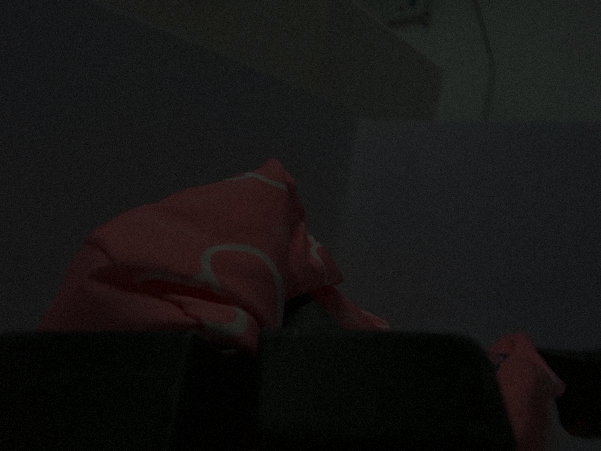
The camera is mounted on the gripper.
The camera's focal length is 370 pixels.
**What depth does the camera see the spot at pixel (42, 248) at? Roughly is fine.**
499 mm

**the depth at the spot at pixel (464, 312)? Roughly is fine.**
743 mm

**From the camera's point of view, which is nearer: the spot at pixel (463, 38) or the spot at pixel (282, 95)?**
The spot at pixel (282, 95)

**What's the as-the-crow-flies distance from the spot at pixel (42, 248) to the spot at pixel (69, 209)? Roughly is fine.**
63 mm

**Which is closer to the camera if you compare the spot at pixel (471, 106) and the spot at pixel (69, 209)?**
The spot at pixel (69, 209)

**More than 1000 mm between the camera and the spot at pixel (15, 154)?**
No

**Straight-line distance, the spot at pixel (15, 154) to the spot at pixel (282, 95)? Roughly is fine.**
443 mm

